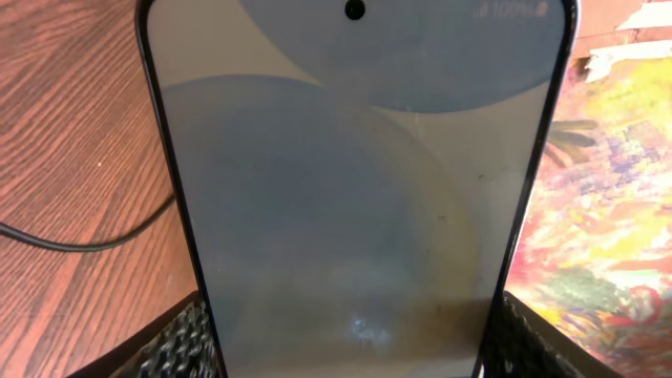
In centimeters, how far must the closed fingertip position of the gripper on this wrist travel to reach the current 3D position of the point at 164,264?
25.0

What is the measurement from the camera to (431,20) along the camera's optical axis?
2.39 inches

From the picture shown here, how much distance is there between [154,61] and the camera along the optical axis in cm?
6.3

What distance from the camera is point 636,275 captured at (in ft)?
4.63

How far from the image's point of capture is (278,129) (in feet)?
0.23

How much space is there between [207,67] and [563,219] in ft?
4.65

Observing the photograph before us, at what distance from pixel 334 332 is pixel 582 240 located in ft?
4.96

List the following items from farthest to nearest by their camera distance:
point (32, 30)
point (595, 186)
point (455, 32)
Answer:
1. point (595, 186)
2. point (32, 30)
3. point (455, 32)

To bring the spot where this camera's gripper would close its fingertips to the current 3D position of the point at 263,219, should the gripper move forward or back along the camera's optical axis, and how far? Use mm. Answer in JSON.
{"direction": "back", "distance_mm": 17}

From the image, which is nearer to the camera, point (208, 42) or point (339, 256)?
point (208, 42)

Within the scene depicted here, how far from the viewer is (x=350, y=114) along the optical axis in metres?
0.07

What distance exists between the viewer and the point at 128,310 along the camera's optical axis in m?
0.25

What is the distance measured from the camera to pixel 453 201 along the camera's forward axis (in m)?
0.07

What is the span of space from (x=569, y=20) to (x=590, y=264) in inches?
66.15

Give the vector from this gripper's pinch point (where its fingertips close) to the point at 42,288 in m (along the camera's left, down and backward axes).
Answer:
(0.166, 0.022, -0.096)

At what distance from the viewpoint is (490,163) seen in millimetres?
70

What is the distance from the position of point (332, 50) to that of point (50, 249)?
22.3 cm

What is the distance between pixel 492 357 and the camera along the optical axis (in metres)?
0.09

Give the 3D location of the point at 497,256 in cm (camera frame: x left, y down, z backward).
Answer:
(-3.7, 1.6, -7.9)

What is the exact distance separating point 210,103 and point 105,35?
0.827 ft

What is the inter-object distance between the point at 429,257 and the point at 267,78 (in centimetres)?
5.4

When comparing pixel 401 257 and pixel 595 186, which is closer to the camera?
pixel 401 257

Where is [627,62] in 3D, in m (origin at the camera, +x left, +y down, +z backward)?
(-0.688, -0.301, -0.800)

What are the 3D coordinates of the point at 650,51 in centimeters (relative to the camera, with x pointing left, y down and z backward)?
(-72.4, -31.7, -78.1)

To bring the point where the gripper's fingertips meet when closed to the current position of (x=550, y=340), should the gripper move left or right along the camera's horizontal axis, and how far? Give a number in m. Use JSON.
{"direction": "right", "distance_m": 0.043}

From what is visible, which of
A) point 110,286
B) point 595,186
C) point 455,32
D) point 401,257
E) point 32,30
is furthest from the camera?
point 595,186

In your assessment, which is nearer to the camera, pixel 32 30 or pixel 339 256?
pixel 339 256
